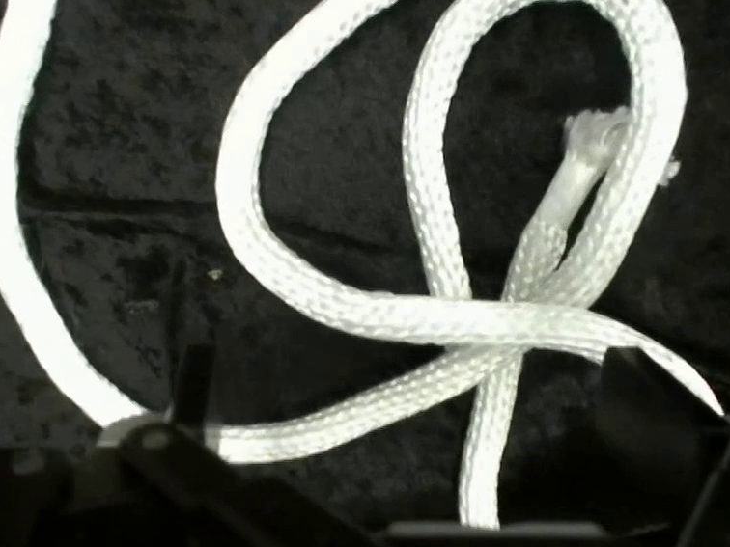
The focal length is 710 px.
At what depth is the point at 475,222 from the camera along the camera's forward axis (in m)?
0.246

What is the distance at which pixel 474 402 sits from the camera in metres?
0.255

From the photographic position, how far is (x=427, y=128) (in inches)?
9.16

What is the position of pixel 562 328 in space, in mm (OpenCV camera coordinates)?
(62, 17, 234)

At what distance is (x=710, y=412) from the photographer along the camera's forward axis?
0.137m

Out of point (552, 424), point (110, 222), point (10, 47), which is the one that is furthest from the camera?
point (552, 424)

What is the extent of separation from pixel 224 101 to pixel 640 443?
0.160 meters

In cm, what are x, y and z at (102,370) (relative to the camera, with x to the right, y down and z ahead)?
(-9.6, 3.6, 25.0)

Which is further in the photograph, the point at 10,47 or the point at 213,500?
the point at 10,47

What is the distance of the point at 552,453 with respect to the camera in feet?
0.853

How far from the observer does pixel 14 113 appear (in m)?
0.217

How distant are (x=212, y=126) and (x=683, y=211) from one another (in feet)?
0.520

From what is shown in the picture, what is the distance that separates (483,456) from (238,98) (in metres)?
0.148

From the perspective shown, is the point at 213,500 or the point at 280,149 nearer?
the point at 213,500

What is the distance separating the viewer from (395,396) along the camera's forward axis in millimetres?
248

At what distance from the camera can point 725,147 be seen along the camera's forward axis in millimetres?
245

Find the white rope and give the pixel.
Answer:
(239, 164)

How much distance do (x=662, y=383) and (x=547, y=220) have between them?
0.100 m
